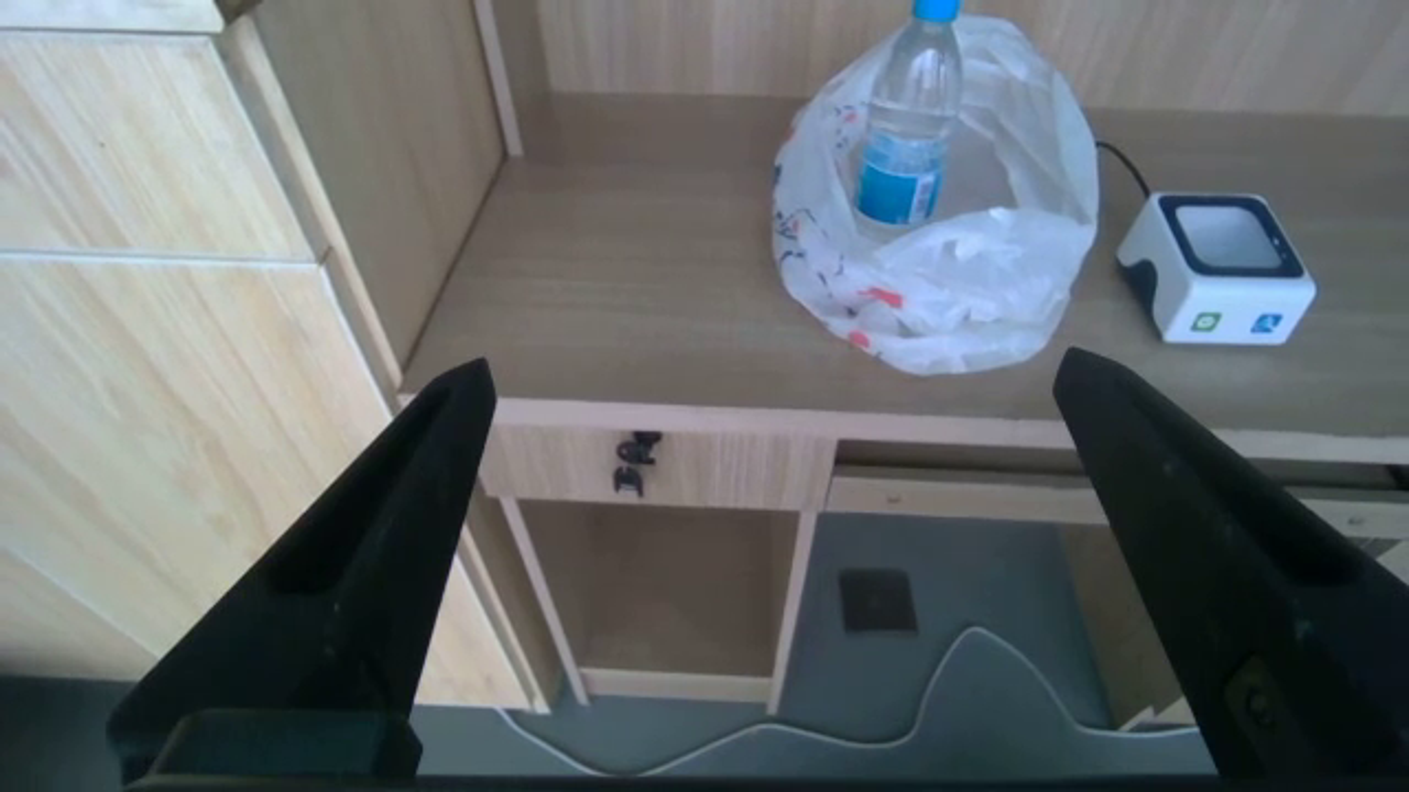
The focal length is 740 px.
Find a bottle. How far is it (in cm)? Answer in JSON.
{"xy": [916, 89], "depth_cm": 48.2}
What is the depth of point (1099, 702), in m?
1.064
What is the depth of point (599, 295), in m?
0.576
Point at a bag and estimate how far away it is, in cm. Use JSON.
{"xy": [947, 298], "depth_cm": 46.9}
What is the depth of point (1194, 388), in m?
0.532
